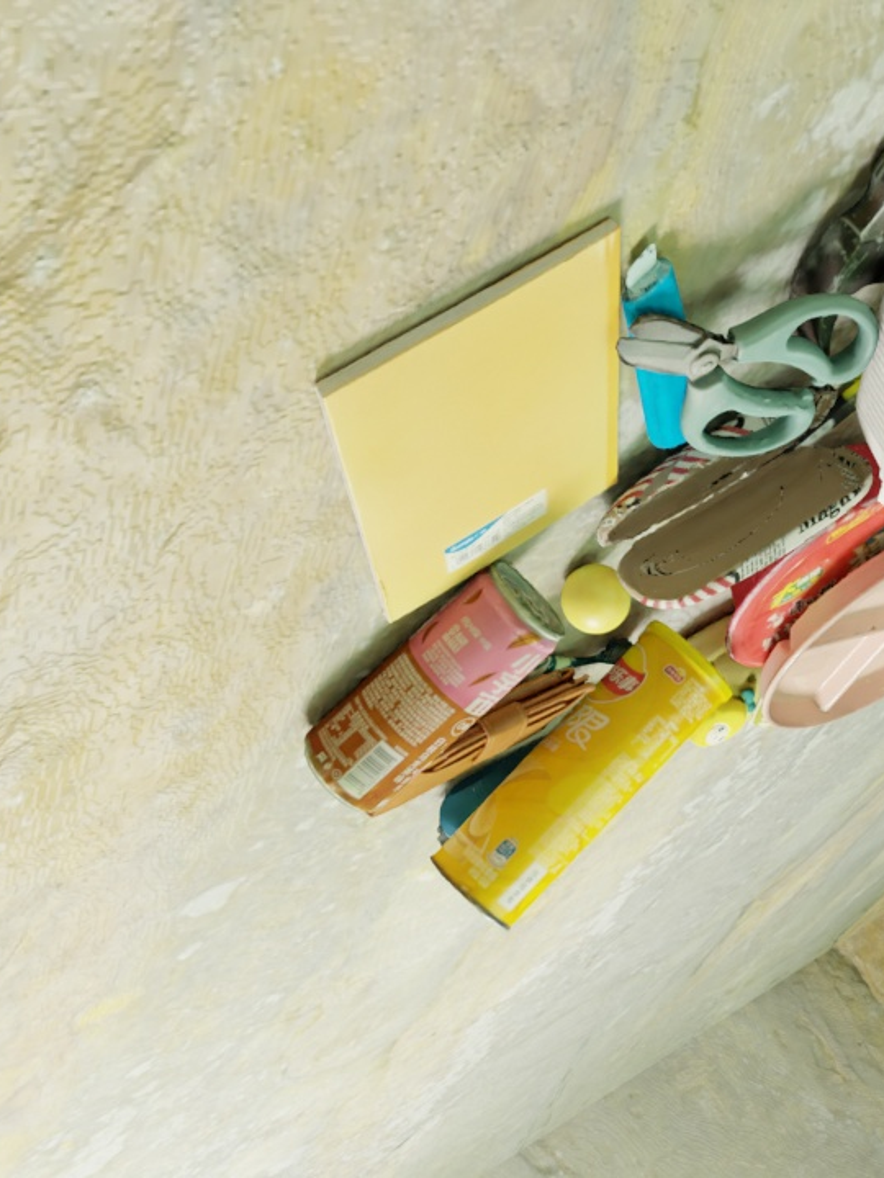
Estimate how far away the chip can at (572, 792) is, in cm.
96.3
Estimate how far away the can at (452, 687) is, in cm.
80.0
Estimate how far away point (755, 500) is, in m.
0.798
